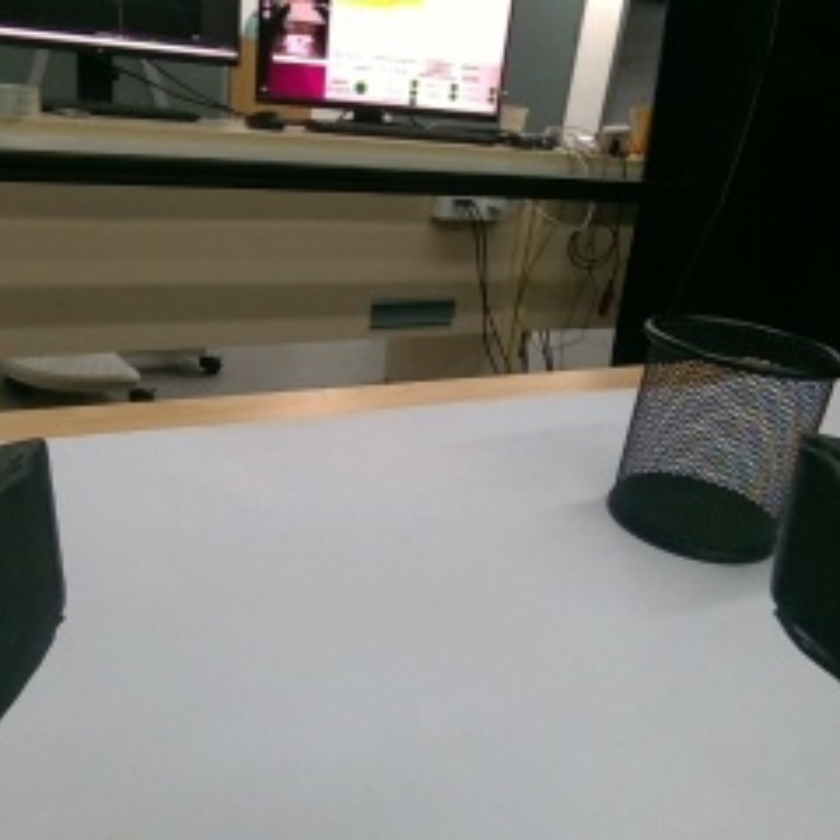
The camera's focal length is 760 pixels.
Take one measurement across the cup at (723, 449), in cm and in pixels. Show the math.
Real size ≈ 12.1 cm
Opposite edges: (702, 556), (750, 323)
Apparent size = √((750 - 702)² + (556 - 323)²) = 238 px
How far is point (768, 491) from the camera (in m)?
0.345
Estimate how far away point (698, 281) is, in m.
1.489
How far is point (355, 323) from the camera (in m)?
1.644
